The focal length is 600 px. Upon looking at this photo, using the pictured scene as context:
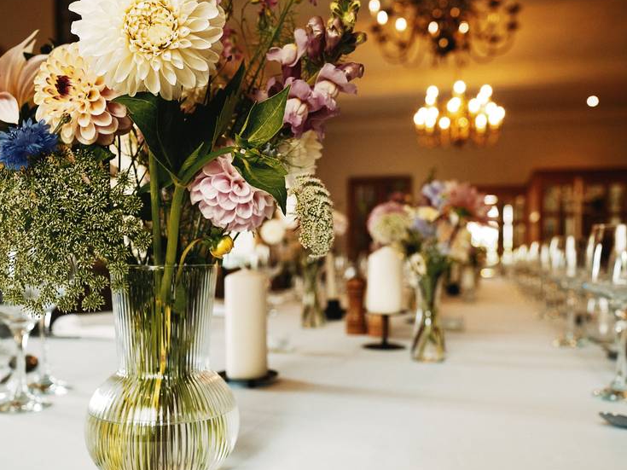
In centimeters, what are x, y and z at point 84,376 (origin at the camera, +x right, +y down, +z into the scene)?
(-47, 29, 122)

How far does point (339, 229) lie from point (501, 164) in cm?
813

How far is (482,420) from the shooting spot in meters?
0.95

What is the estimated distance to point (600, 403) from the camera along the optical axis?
1.06 metres

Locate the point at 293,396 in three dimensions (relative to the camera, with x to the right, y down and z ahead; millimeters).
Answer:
(-36, 295, 1086)

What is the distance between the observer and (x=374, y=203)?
9.89 meters

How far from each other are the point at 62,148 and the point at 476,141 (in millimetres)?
5667

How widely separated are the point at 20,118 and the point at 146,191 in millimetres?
158

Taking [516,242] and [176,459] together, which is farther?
[516,242]

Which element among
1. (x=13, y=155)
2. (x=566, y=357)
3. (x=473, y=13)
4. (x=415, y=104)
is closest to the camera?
(x=13, y=155)

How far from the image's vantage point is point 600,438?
865mm

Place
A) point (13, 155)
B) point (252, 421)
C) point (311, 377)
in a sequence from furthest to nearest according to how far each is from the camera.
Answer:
1. point (311, 377)
2. point (252, 421)
3. point (13, 155)

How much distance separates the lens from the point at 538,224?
27.2 feet

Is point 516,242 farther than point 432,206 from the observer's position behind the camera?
Yes

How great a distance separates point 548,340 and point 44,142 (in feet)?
5.26

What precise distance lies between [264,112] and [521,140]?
9.57 meters

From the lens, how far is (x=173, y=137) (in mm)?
609

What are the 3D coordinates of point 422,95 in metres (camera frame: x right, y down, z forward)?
(1.43, -1.83, 7.87)

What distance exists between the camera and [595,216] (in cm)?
814

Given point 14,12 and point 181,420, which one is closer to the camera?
point 181,420

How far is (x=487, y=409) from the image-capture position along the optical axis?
1014mm

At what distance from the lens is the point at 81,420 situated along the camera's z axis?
36.6 inches

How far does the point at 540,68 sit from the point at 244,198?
751 centimetres
